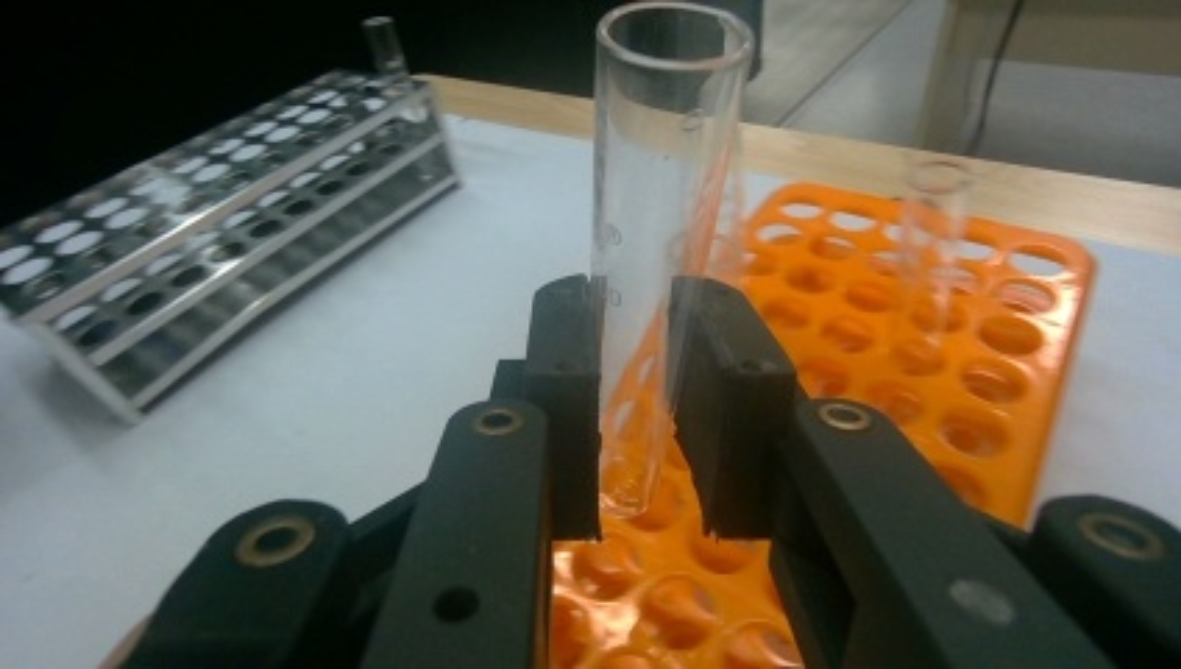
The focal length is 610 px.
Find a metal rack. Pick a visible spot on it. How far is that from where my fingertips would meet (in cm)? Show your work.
Where the fingertips would meet: pixel (637, 369), depth ~ 11.2 cm
Metal rack: pixel (157, 260), depth ~ 30.1 cm
Ahead = object depth - fingertip depth = 30.1 - 11.2 = 18.9 cm
Right of the fingertips ~ -22.5 cm
Down from the fingertips ~ -4.3 cm
Total distance = sqrt(ahead**2 + right**2 + down**2) = sqrt(18.9**2 + (-22.5)**2 + (-4.3)**2) = 29.7 cm
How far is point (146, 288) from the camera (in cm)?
29.3
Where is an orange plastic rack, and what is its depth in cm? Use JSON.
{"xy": [667, 603], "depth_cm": 15.2}
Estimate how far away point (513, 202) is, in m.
0.400
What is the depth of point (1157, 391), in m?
0.231
